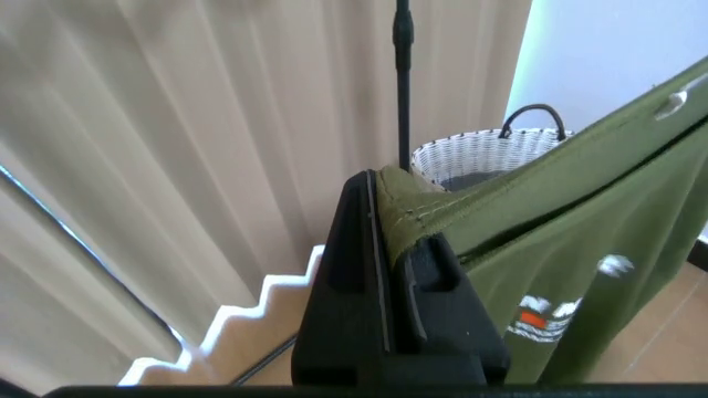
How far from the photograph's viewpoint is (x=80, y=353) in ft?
2.747

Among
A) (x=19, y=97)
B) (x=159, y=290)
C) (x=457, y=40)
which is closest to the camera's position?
(x=19, y=97)

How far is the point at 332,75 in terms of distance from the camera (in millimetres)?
829

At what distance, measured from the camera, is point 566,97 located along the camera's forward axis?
1230 millimetres

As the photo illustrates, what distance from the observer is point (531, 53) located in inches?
48.19

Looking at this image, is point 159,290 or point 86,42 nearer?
point 86,42

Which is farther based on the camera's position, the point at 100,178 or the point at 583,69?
the point at 583,69

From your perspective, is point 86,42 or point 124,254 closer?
point 86,42

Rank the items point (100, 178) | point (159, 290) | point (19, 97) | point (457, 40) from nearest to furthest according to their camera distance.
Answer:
point (19, 97)
point (100, 178)
point (159, 290)
point (457, 40)

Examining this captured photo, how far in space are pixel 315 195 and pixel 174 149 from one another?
419 mm

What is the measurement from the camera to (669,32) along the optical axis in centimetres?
93.5

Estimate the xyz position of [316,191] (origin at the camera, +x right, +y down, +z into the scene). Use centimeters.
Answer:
(-9.2, -2.5, 103.0)

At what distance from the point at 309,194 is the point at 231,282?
0.325 meters

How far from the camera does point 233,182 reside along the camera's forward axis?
84.7 cm

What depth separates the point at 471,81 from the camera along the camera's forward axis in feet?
3.868

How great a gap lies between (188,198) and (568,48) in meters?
1.212

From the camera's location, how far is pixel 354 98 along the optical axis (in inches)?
35.75

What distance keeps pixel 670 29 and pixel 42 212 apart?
4.884ft

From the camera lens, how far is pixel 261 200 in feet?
2.986

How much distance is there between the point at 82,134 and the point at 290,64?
406 mm

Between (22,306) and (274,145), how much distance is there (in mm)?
602

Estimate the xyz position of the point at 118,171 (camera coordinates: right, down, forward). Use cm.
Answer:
(-43.8, -5.5, 68.1)

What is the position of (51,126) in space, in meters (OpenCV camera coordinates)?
(-0.479, -0.120, 0.574)
